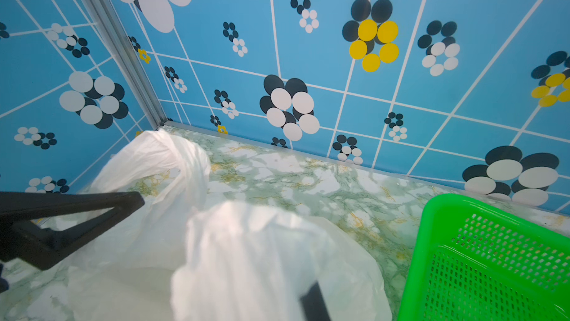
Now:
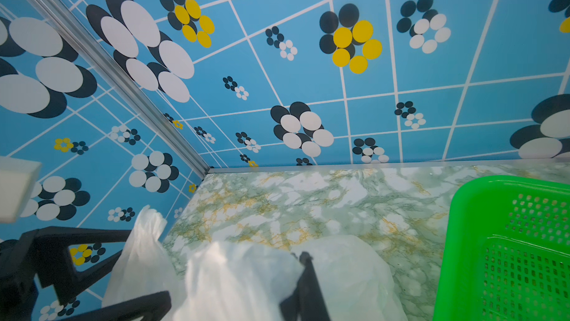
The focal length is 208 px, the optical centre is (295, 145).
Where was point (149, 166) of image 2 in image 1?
[92, 92]
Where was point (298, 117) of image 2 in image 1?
[291, 95]
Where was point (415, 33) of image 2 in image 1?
[430, 53]
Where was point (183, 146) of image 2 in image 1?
[142, 84]
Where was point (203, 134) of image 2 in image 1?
[173, 78]
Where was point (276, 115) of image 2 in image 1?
[269, 86]
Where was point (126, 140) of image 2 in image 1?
[69, 48]
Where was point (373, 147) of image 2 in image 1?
[353, 147]
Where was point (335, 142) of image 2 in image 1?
[319, 131]
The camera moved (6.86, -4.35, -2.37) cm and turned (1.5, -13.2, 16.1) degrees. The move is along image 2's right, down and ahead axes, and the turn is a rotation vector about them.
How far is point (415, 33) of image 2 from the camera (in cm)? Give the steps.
In image 1: (430, 53)
Lens distortion: small, but non-square pixels can throw off triangulation
Depth ≈ 32.7 cm
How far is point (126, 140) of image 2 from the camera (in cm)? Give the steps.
In image 1: (69, 48)
Lens distortion: small, but non-square pixels can throw off triangulation
Depth ≈ 61.1 cm
